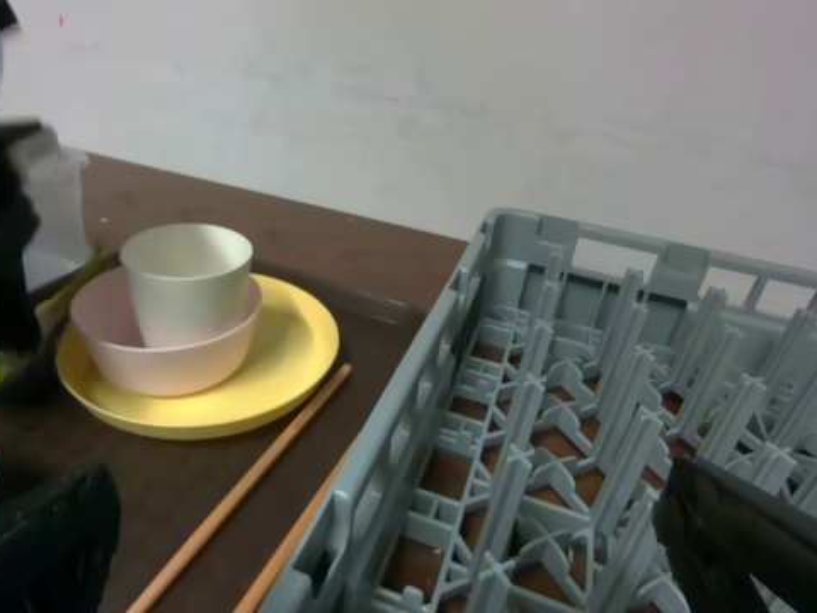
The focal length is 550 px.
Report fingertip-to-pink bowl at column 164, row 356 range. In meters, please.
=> 0.255
